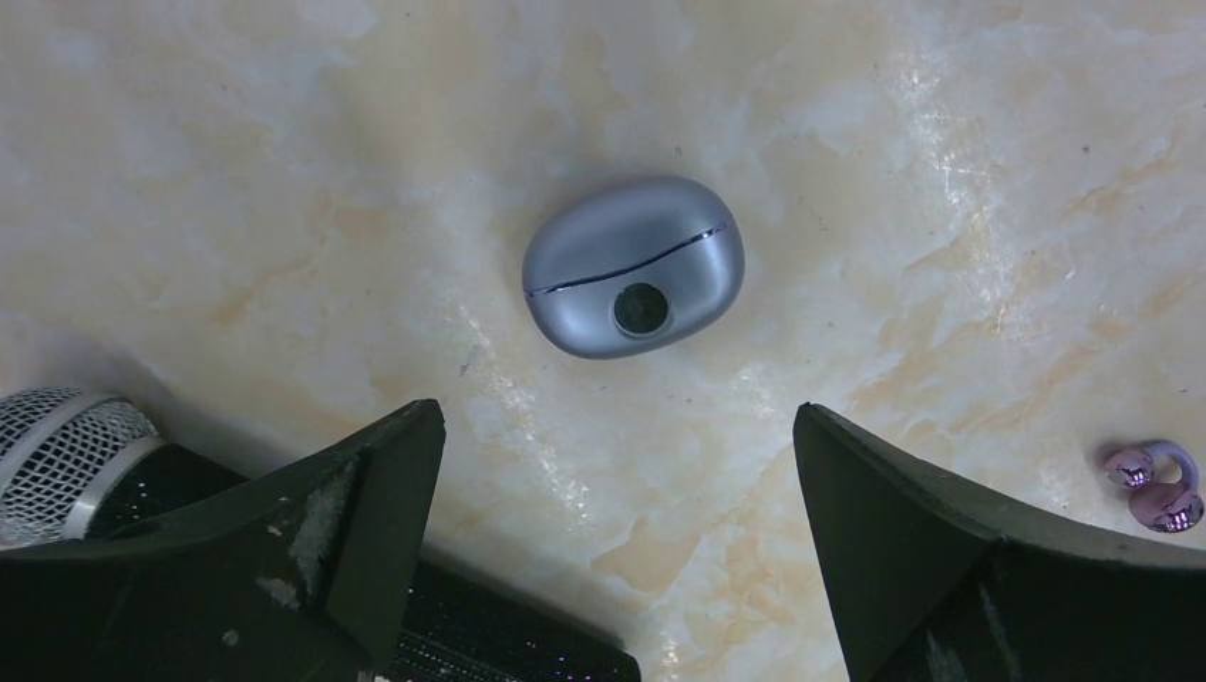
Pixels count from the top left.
<question>Given that the pale purple earbud won't move, must the grey case at x=634, y=262 go left or right to reach it?</question>
<answer>right</answer>
<question>Quick check: is the grey case at x=634, y=262 more than 4 centimeters wide?</question>
<answer>yes</answer>
